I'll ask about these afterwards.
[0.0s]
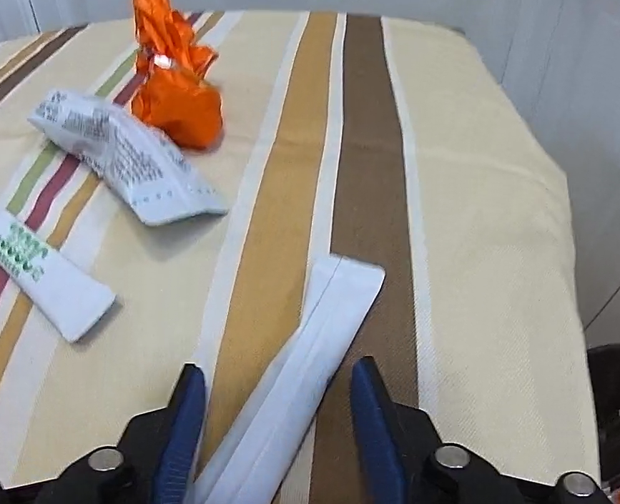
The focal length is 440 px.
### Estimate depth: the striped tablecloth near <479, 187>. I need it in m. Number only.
0.186

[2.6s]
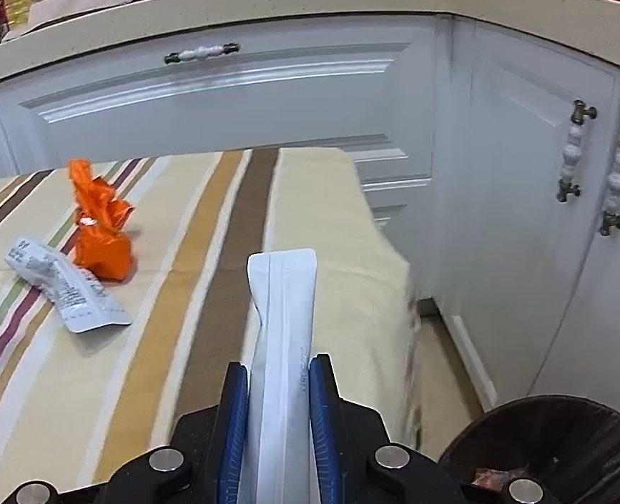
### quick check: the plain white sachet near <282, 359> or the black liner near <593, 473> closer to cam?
plain white sachet

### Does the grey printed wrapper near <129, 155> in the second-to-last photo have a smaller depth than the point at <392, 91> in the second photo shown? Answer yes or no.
Yes.

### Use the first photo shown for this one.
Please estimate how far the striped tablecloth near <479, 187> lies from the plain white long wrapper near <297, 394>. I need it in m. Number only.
0.125

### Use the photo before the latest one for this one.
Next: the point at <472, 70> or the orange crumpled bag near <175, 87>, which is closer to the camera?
orange crumpled bag near <175, 87>

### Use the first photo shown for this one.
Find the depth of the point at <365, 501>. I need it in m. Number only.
0.103

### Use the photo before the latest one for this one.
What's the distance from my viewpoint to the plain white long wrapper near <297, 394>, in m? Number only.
0.120

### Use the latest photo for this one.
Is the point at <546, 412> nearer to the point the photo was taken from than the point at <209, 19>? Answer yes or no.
Yes.

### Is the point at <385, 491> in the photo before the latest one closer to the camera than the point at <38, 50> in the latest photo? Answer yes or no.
Yes.

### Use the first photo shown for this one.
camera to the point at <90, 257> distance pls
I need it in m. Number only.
0.157

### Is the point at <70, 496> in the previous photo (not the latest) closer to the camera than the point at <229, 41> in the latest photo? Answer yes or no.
Yes.

